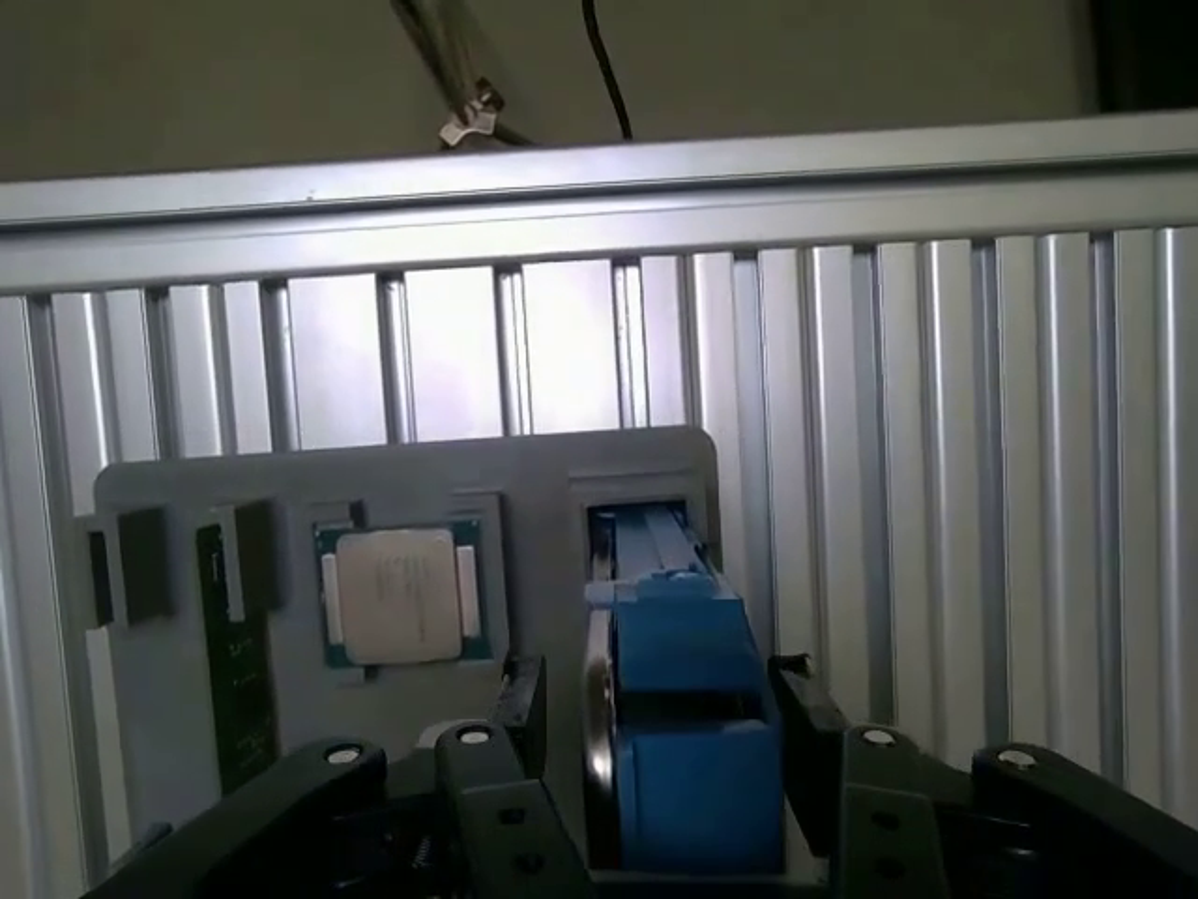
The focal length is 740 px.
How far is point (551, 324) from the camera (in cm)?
24.5
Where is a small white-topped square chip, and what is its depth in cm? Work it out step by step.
Location: (397, 575)
Edges: (394, 531), (403, 664)
Span in pixels = sqrt((403 - 394)^2 + (664 - 531)^2) = 133 px
Physical span ≈ 4.2 cm
Distance from the camera = focal length * physical span / span in pixels = 740 * 4.2 / 133 = 23.4 cm
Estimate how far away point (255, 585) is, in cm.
22.7
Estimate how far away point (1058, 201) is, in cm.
24.4
